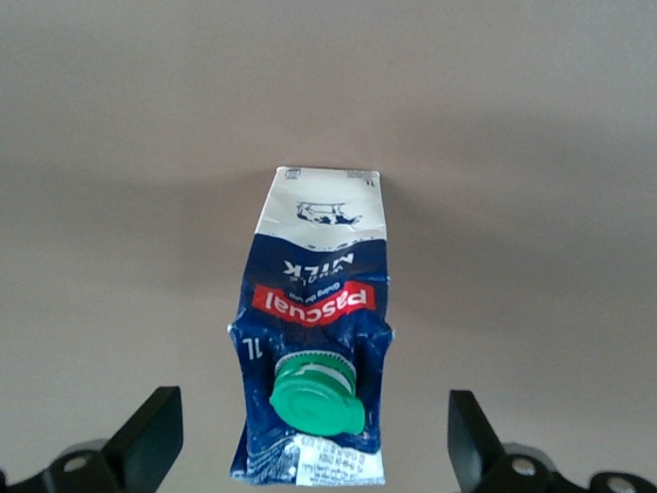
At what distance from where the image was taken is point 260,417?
17.1 cm

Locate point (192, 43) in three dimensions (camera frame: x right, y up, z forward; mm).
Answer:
(-87, 130, 290)

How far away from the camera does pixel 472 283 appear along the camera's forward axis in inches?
14.32

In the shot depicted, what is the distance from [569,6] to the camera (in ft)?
0.881

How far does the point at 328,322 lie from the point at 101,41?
0.804 feet

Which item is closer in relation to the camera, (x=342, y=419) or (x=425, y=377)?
(x=342, y=419)

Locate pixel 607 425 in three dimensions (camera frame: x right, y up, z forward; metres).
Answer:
(0.273, -0.176, 0.431)

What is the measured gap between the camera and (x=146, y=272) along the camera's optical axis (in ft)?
1.217

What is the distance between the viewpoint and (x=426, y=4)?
0.894 feet

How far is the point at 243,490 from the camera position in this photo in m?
0.497

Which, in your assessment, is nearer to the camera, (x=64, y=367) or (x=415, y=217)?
(x=415, y=217)

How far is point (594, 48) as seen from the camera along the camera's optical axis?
0.915ft

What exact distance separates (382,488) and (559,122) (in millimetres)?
406

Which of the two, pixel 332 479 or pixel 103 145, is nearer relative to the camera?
pixel 332 479

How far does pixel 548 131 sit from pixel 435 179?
8.4cm

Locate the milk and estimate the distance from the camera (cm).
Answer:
(313, 328), 17.7 cm

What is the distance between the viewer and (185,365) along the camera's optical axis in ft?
1.363

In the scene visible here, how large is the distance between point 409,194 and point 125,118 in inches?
8.09
